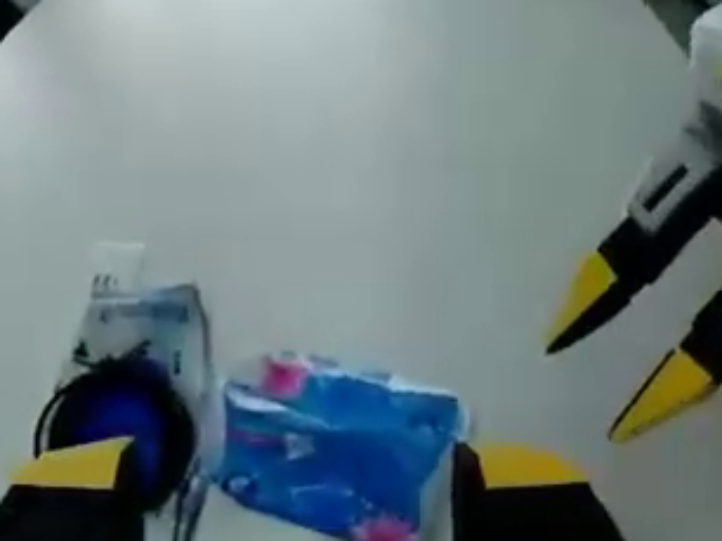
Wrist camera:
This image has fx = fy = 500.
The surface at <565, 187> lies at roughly 376 mm from the camera.
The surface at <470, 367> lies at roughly 319 mm from the camera.
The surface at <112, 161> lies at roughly 500 mm from the camera.
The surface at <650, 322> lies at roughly 307 mm from the camera.
